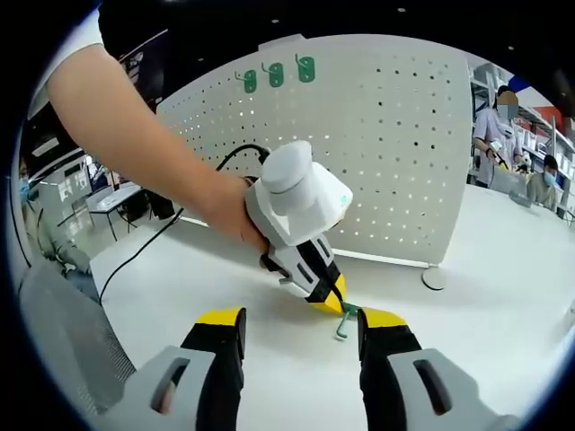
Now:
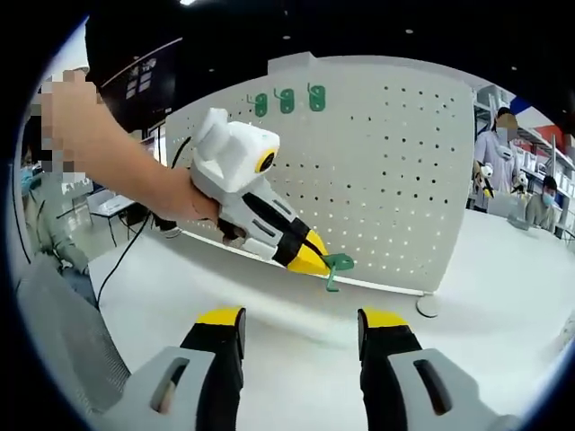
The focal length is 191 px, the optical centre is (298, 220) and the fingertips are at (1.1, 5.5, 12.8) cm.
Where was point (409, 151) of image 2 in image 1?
[405, 116]
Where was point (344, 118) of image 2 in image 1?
[335, 87]
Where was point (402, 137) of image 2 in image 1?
[397, 103]
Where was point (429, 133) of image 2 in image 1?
[425, 98]
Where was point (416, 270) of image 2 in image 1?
[420, 241]
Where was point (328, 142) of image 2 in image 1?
[320, 111]
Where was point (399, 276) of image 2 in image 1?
[402, 246]
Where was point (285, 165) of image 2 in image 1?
[277, 137]
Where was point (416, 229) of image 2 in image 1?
[417, 197]
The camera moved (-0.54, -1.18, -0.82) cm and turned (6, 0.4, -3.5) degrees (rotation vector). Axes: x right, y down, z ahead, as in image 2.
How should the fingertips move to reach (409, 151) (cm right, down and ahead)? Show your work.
Match in image 1: (405, 116)
Lens distortion: too large to triangulate
Estimated depth ≈ 22.2 cm
Right of the camera ≈ 15.5 cm
Down from the camera ≈ -9.8 cm
Offset = (right, down, depth) - fingertips = (15.5, -9.8, 22.2) - (1.1, 5.5, 12.8) = (14.4, -15.3, 9.4) cm
Would closing now pinch that exact spot? no
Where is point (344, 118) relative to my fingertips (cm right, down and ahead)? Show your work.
Match in image 1: (335, 87)
Lens distortion: too large to triangulate
Estimated depth ≈ 24.3 cm
Right of the camera ≈ 6.7 cm
Down from the camera ≈ -15.0 cm
Offset = (right, down, depth) - fingertips = (6.7, -15.0, 24.3) - (1.1, 5.5, 12.8) = (5.6, -20.5, 11.5) cm
Would closing now pinch that exact spot? no
